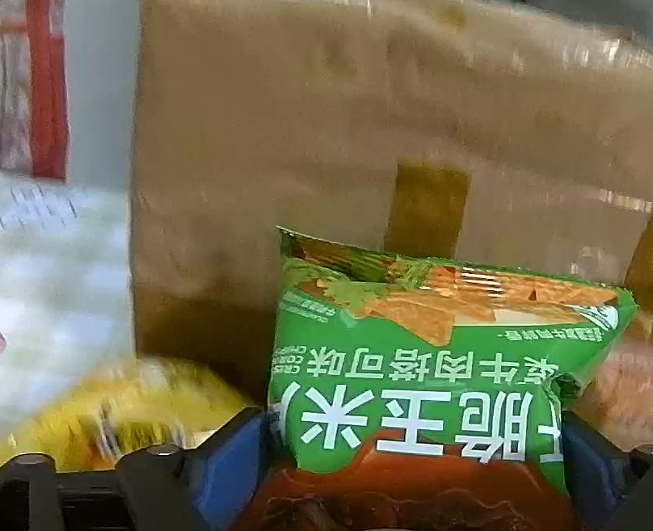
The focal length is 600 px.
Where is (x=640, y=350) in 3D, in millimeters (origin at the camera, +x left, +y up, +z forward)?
(-129, -35, 225)

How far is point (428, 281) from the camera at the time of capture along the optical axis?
0.152 m

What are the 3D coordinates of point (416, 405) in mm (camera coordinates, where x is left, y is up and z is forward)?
(-19, -30, 127)

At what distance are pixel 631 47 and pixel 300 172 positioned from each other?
135 mm

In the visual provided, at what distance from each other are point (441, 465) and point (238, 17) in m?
0.161

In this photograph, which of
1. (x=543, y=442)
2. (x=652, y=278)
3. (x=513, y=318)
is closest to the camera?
(x=543, y=442)

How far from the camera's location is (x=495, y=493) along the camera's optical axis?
119 mm

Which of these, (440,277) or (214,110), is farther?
(214,110)

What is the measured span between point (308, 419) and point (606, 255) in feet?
0.562

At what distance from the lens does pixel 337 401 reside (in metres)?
0.131

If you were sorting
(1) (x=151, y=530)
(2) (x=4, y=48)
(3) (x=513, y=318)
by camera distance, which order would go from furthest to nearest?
(2) (x=4, y=48)
(3) (x=513, y=318)
(1) (x=151, y=530)

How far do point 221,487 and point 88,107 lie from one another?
117.6 cm

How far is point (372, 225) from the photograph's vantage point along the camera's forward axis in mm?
237

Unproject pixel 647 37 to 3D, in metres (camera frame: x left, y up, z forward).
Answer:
(-0.757, 0.561, 1.239)

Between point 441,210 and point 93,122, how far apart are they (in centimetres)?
109.0

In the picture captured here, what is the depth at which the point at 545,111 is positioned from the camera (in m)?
0.209

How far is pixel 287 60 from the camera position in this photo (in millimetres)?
206

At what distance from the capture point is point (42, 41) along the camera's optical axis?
702 millimetres

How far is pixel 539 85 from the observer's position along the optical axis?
0.664 feet

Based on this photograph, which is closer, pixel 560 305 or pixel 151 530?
pixel 151 530

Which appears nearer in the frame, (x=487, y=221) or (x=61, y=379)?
(x=487, y=221)

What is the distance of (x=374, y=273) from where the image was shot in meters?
0.156

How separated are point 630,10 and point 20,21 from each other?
4.306ft
